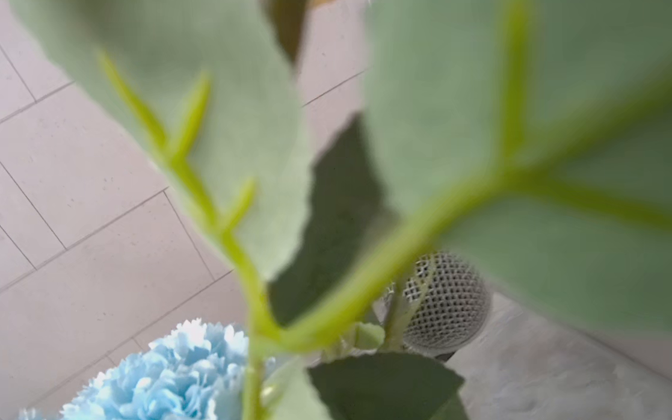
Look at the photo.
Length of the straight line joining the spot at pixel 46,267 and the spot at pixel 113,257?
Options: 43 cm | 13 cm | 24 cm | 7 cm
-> 7 cm
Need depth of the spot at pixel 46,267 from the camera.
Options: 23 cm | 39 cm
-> 39 cm
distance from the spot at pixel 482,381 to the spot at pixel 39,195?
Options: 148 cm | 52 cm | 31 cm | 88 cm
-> 52 cm
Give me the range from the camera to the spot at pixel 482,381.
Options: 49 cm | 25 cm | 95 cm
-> 49 cm
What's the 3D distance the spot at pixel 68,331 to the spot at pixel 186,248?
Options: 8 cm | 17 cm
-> 17 cm
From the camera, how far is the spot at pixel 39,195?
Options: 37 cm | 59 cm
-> 37 cm
